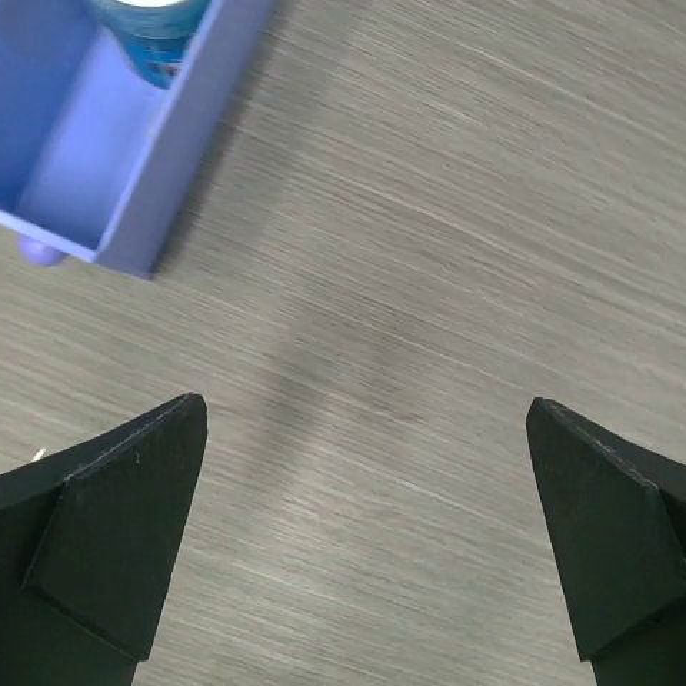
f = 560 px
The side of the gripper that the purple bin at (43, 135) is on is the left.
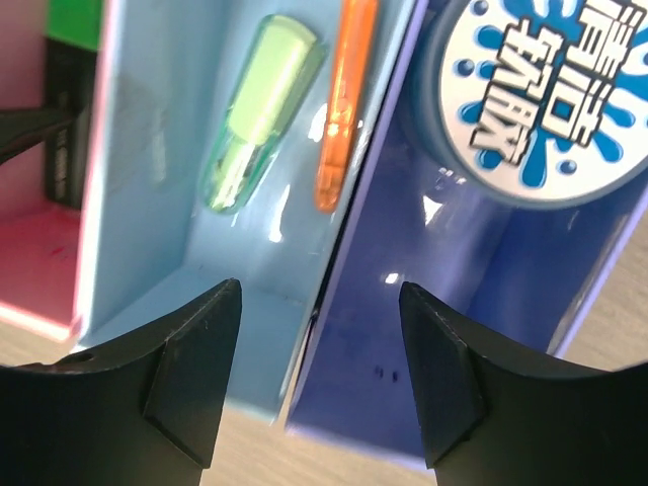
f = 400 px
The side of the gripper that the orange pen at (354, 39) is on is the right.
